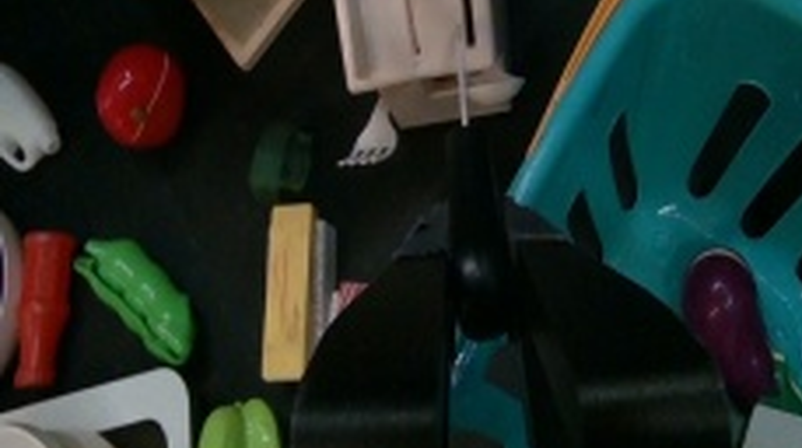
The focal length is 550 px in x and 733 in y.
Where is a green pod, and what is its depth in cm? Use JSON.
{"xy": [124, 295], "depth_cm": 33.7}
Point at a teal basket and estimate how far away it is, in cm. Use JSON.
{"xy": [737, 173], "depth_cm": 27.6}
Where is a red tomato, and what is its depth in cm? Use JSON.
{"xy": [141, 96], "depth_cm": 34.7}
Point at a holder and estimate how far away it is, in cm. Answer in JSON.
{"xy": [415, 15], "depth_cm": 23.9}
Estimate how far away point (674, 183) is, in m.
0.30
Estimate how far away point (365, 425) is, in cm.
7.2
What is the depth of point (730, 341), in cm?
26.3
